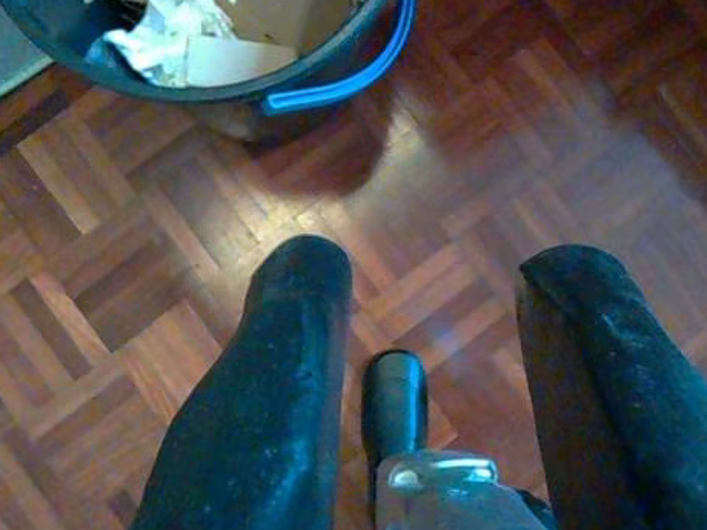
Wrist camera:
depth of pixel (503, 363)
669 millimetres.
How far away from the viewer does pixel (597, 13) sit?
671 millimetres.
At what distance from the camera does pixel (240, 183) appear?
680 millimetres.
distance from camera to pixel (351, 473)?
680 millimetres.
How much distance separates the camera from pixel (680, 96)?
668 millimetres.
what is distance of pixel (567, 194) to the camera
670 millimetres.
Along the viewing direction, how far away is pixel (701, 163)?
667 millimetres.
